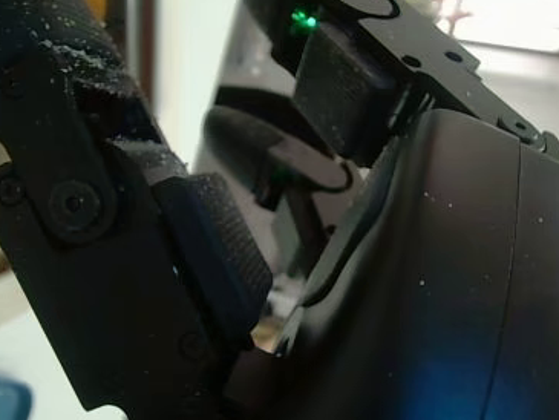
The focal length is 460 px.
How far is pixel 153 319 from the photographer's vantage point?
0.068 m

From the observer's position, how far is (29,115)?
6.9 cm

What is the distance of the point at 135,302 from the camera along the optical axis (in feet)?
0.225

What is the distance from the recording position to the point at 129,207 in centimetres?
6.9

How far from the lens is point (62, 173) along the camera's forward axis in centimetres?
6.8

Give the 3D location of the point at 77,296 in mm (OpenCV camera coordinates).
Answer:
(-31, 13, 70)

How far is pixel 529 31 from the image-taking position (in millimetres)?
3705

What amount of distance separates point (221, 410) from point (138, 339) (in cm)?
1.6

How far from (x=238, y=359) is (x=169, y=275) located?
1.7 cm

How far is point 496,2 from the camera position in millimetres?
3546

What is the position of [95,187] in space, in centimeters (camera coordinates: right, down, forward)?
(-2.7, -0.3, 6.8)

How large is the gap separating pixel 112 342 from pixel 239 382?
20 mm

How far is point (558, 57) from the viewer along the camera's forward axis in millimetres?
3884

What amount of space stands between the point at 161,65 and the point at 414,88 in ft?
0.331

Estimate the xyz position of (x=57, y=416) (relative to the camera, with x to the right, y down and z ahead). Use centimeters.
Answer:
(-20.6, 19.1, 42.5)

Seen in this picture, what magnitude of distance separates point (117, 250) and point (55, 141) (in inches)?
0.72

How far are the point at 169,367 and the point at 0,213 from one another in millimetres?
35

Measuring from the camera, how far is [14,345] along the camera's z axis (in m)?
0.350
